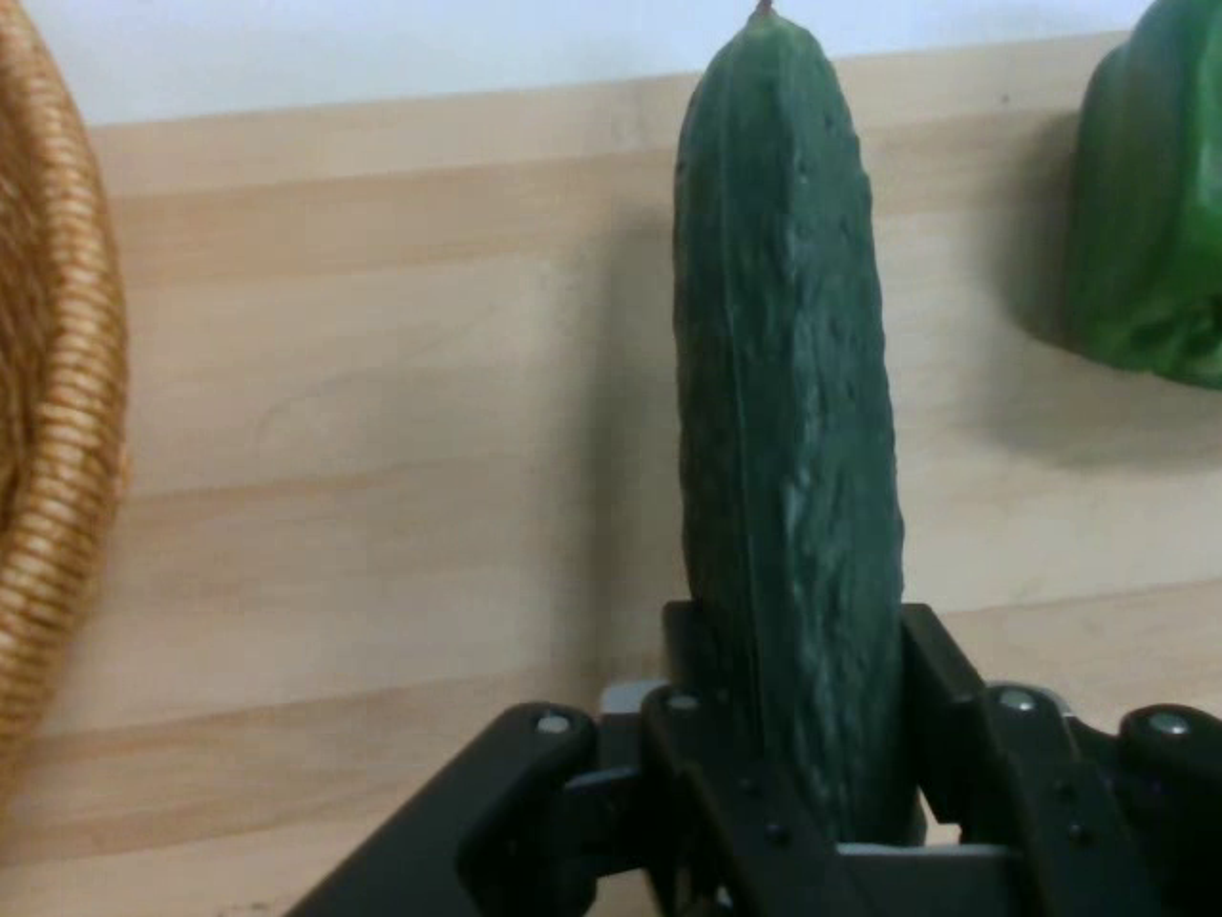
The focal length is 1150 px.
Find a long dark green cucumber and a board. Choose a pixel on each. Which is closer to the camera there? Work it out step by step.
Long dark green cucumber: at (787, 440), depth: about 16.0 cm
Board: at (382, 480), depth: about 25.5 cm
Depths: 16.0 < 25.5
Closer to the camera: long dark green cucumber
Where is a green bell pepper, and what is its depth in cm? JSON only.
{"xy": [1154, 193], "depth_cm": 22.9}
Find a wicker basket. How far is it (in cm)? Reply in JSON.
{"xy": [48, 400], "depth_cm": 17.6}
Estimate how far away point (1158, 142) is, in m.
0.231
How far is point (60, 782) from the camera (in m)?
0.233
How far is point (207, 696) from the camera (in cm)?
23.9
